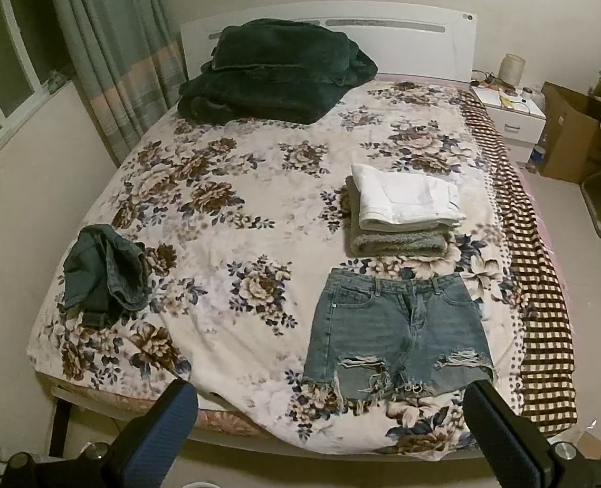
From the camera, how far is the floral bed cover at (242, 225)? [inches] Answer: approx. 41.7 inches
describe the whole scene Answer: A bedroom with a bed under a cream floral cover, seen from the foot end, with two dark gripper fingers at the bottom edge. On the bed are ripped denim shorts laid flat, a folded stack in white and grey-green, a crumpled denim item on the left and a dark green blanket by the headboard. A curtain hangs on the left, and a white nightstand and a cardboard box are on the right.
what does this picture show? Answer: A robot gripper's view of a floral-covered bed with denim clothing, a small folded stack and a dark green blanket on it.
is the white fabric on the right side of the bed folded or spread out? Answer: It's folded.
depth from camera for the denim shorts at (398, 333)
[inches] Answer: approx. 29.9 inches
